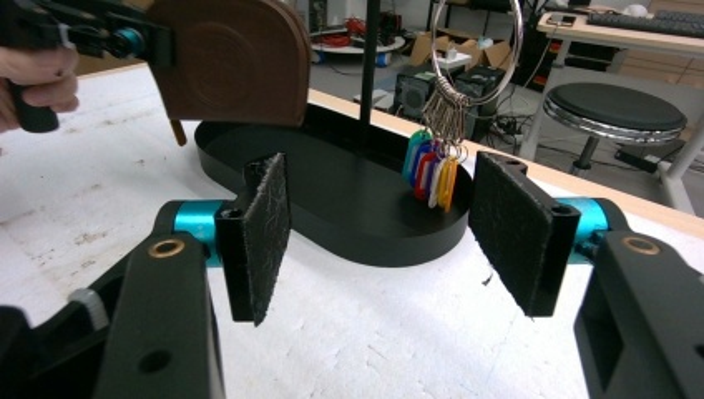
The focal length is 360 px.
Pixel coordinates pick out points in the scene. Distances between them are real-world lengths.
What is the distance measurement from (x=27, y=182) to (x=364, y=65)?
0.334 meters

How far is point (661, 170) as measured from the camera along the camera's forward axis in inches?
60.12

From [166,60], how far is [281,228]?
18.9 cm

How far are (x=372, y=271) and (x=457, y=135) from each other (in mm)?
121

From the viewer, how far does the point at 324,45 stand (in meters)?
2.790

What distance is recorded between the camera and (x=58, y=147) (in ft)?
1.272

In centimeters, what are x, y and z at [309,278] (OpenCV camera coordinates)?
(-2.9, 5.5, 25.4)

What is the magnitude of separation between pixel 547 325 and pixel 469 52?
2.288 meters

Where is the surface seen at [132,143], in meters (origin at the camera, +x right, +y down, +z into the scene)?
(-0.244, -0.063, 0.399)

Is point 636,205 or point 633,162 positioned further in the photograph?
point 633,162

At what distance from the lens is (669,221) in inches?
13.03

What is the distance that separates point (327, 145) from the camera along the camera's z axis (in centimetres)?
41.3

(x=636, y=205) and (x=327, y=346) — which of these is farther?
(x=636, y=205)

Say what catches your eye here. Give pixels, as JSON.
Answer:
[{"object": "ring", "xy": [475, 32]}]

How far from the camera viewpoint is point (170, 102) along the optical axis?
9.94 inches

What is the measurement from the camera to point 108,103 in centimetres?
48.6

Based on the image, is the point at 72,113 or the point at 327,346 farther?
the point at 72,113

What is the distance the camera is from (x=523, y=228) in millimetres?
86
